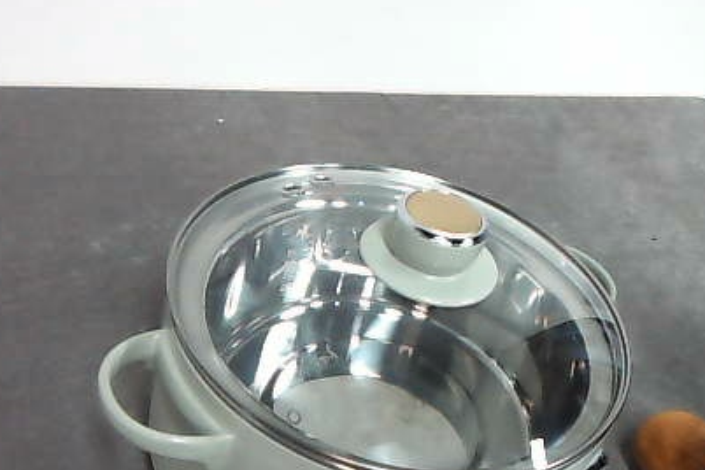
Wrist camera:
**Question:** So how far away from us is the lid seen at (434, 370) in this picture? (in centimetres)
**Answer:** roughly 53.1cm

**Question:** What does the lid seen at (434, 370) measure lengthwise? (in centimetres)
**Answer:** roughly 23.4cm

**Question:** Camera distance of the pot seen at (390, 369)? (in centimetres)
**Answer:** roughly 53.9cm

